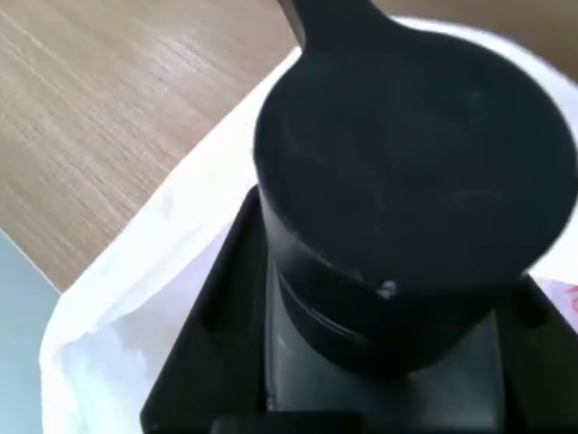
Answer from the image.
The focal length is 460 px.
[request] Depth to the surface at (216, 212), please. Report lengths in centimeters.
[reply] 24.5
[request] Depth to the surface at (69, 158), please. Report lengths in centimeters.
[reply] 35.8
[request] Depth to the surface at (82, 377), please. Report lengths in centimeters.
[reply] 23.0
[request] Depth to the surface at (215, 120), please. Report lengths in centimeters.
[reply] 33.6
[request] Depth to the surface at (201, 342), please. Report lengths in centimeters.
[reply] 7.8
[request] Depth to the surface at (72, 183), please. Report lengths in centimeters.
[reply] 35.2
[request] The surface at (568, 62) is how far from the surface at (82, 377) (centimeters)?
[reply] 34.3
